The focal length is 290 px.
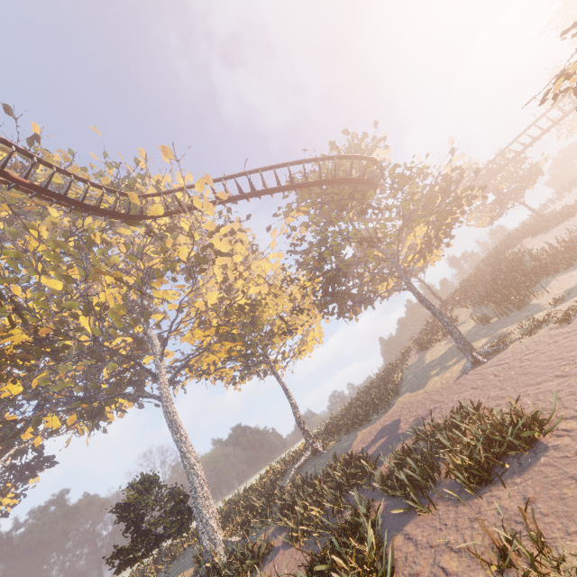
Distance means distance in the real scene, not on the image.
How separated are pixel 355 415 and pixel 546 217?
1223 inches

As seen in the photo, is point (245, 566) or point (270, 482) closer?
point (245, 566)

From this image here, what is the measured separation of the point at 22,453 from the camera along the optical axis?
2778 centimetres

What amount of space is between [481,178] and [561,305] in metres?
22.5

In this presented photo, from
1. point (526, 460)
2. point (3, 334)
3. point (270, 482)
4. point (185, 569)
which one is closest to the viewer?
point (526, 460)

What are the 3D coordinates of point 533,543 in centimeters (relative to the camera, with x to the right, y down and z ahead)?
(500, 521, 590)

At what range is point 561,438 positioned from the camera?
25.8 ft

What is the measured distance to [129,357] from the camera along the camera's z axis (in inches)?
832

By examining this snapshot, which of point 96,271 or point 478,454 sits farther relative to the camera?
point 96,271

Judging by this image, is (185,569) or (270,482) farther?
(270,482)

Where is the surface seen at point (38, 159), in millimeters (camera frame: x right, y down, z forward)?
(-12357, -6390, 14250)

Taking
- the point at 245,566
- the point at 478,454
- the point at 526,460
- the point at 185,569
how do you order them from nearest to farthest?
the point at 526,460, the point at 478,454, the point at 245,566, the point at 185,569

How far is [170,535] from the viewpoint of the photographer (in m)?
18.1

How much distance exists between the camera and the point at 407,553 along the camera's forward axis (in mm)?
7750

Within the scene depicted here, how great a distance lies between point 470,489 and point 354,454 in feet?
33.5

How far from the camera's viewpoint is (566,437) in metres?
7.78

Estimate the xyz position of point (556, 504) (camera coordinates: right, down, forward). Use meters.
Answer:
(5.99, 4.82, 6.45)

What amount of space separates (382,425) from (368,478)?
643cm

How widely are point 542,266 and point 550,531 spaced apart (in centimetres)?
2611

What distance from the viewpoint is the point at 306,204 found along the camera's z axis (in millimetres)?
22125

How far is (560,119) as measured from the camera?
27.0m

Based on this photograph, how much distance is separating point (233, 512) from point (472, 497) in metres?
21.0

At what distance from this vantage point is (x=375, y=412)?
23.0 metres
